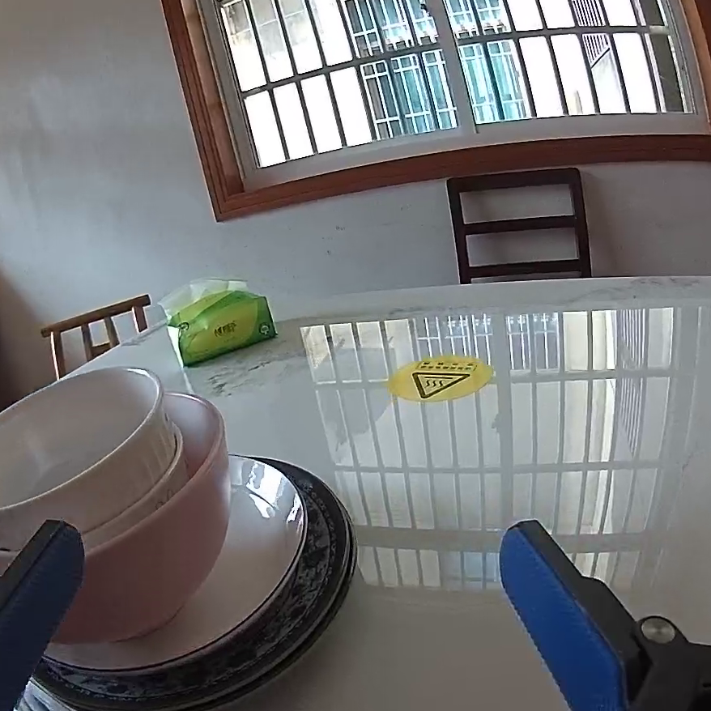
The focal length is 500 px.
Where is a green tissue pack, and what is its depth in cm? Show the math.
Pixel: (214, 317)
Edge pixels: (170, 331), (265, 298)
Size in the image = √((265 − 170)² + (331 − 298)²) = 101 px
True size ≈ 13.3 cm
Distance = focal length × true size / size in the image = 500 × 13.3 / 101 = 65.8 cm
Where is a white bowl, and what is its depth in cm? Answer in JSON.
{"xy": [88, 445], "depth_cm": 22.7}
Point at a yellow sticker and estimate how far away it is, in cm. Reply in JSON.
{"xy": [439, 376], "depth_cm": 44.5}
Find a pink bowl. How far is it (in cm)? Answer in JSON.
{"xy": [138, 581], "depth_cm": 15.9}
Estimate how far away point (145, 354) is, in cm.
75.9
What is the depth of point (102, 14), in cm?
126.8
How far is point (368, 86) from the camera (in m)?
1.302
